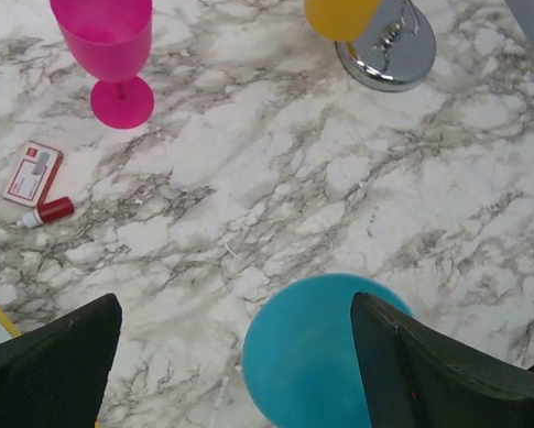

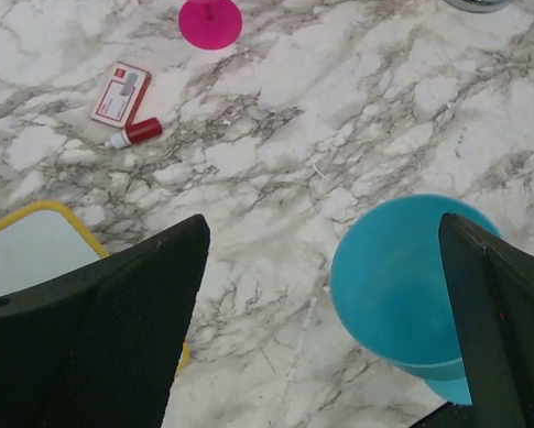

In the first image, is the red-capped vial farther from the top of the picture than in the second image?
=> yes
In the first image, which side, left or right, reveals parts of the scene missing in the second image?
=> right
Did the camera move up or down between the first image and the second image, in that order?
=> down
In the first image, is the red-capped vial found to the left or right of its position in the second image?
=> left
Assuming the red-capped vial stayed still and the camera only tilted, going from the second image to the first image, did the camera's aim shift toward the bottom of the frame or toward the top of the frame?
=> toward the top of the frame
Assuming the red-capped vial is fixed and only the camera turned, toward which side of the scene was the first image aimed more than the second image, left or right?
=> right
